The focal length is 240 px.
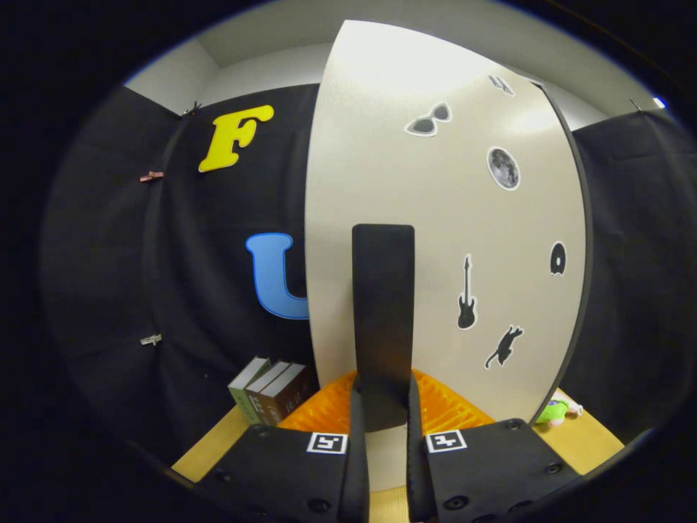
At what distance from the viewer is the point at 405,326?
4.36 inches

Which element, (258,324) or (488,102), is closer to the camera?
(488,102)

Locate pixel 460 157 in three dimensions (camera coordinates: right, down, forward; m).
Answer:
(0.075, -0.086, 0.140)

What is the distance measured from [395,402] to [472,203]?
0.506 ft

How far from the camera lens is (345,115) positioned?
0.434ft

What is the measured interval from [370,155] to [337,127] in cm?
3.2

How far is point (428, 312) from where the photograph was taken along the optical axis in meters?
0.14

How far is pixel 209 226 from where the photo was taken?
0.60 metres

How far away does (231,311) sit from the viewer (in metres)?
0.60

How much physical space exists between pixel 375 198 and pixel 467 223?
0.212 feet

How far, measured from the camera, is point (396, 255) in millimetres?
109

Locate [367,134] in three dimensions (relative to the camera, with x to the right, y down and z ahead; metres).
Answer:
(0.009, -0.096, 0.136)

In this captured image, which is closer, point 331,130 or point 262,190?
point 331,130

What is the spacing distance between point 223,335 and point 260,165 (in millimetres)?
554

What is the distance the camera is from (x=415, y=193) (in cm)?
14.0

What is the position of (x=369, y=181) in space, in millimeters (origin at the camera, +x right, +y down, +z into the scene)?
(11, -55, 137)

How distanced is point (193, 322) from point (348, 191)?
2.436 feet

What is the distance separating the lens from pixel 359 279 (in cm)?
11.0

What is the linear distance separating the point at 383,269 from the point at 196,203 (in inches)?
28.24

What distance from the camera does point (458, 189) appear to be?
0.14m

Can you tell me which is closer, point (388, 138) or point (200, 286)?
point (388, 138)
